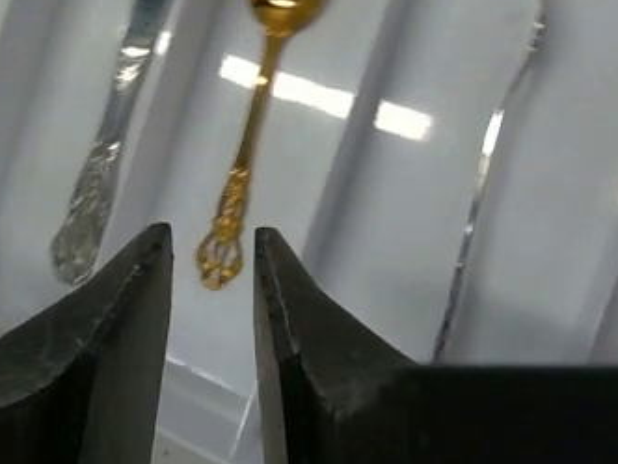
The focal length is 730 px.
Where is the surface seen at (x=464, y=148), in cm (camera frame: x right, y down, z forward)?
(6.0, -3.3, 29.2)

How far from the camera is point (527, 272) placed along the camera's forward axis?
289 mm

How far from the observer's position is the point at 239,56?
1.024ft

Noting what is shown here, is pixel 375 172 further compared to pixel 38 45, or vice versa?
pixel 38 45

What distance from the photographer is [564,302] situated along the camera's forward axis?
0.938 feet

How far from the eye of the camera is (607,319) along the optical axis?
0.28m

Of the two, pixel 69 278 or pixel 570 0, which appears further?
pixel 69 278

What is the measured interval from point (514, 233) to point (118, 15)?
0.648 feet

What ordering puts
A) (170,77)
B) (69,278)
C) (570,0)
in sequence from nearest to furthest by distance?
1. (570,0)
2. (170,77)
3. (69,278)

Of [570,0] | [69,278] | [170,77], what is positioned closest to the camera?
[570,0]

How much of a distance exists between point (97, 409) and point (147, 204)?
245 millimetres

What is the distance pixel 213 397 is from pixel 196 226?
7.4 cm

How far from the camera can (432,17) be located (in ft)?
0.96

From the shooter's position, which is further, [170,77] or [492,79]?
[170,77]

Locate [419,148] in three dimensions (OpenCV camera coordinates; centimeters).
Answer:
(4.4, -3.4, 29.6)

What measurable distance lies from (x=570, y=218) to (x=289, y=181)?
110 mm

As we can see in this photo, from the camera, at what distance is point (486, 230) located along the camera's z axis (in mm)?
292

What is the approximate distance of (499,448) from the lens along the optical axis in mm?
34

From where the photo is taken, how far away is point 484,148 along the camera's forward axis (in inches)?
11.40

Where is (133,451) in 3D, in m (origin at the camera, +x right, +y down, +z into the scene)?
(-0.028, 0.034, 0.115)

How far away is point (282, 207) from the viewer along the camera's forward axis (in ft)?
1.02

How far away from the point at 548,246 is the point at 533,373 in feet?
0.86
